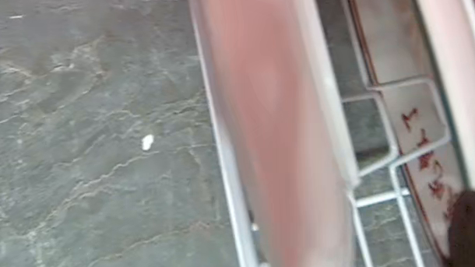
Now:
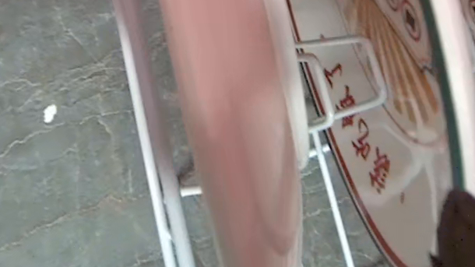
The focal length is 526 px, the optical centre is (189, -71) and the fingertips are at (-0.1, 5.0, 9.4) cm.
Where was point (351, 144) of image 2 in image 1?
[428, 186]
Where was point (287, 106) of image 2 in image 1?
[324, 119]
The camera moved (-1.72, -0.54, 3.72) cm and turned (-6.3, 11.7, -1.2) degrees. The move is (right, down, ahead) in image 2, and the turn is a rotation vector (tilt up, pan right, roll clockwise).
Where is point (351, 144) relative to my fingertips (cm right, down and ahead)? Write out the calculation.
Match in image 1: (428, 186)
Lens distortion: small
With the camera's turn undone = (428, 186) rotated by (6.3, -11.7, 1.2) degrees = (296, 107)
Disparity in x = 296 − 351 = -55 px
Pixels from centre = 296 − 189 = 107 px
Depth = (focal length × move right − pixels from centre × move ahead) / disparity = (526 × (-1.72) − 107 × 3.72) / (-55) = (-904.72 − 398.04) / (-55) = -1302.76 / (-55) = 23.7 cm
Right of the camera ≈ 7.3 cm
Down from the camera ≈ 9.0 cm
Offset = (right, down, depth) − fingertips = (7.3, 9.0, 23.7) − (-0.1, 5.0, 9.4) = (7.4, 4.0, 14.3) cm
Between the fingers? no
